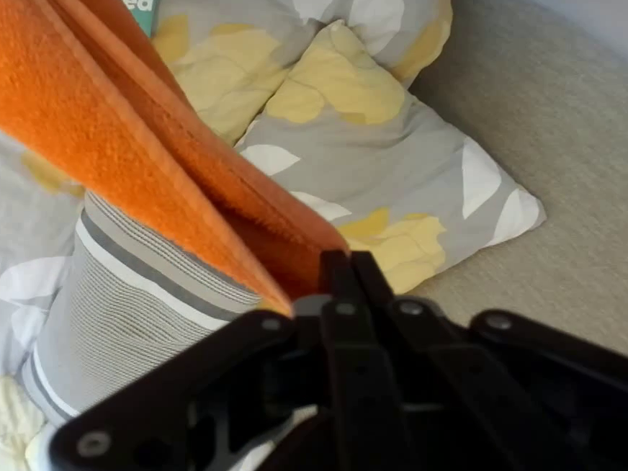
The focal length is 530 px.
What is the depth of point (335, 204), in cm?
76.5
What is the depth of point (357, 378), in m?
0.094
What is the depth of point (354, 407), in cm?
8.6
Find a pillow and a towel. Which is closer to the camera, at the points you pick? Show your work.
Pillow: at (349, 142), depth ≈ 74.9 cm
Towel: at (23, 38), depth ≈ 17.2 cm
Compare the depths: 17.2 < 74.9
Closer to the camera: towel
